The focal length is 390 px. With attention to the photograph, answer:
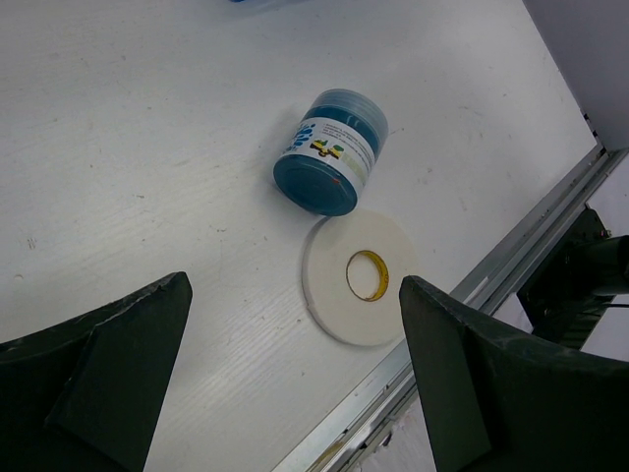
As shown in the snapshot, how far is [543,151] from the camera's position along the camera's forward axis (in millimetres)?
480

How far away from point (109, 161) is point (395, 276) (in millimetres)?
232

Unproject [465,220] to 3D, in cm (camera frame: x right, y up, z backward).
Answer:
(16.0, 1.9, -38.9)

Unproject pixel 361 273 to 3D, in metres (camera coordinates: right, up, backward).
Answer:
(0.044, -0.028, -0.316)

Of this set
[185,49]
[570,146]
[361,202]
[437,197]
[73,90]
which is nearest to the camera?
[73,90]

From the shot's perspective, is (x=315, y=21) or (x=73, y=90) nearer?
(x=73, y=90)

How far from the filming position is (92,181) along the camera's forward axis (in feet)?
0.789

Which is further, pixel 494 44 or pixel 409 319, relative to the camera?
pixel 494 44

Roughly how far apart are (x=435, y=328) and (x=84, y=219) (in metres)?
0.217

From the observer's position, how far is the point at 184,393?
0.241 meters

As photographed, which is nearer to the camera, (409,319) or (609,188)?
(409,319)

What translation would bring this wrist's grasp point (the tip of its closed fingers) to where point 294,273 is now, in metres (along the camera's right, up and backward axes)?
(-0.004, -0.009, -0.142)

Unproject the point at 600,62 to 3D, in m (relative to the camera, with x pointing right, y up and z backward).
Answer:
(0.428, 0.259, -0.558)

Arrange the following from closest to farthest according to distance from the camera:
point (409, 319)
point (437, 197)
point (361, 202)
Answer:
point (409, 319) → point (361, 202) → point (437, 197)

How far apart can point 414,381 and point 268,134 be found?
242 mm

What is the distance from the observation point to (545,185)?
1.536 feet

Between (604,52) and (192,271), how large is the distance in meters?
0.652

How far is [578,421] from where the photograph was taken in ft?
0.180

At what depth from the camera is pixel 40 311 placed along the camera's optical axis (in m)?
0.215

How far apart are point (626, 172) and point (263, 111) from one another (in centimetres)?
57.3

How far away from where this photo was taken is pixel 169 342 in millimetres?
131

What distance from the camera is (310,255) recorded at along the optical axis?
11.49 inches

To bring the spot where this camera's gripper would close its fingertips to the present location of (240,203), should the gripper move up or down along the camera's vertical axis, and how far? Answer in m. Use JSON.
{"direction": "up", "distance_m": 0.044}

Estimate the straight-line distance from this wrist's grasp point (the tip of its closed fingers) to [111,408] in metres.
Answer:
0.075

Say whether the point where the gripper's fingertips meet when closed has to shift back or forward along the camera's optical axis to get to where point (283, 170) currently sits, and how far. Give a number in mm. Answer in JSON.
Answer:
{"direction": "forward", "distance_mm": 121}

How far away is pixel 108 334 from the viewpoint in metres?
0.091

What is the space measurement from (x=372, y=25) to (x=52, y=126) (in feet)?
0.998
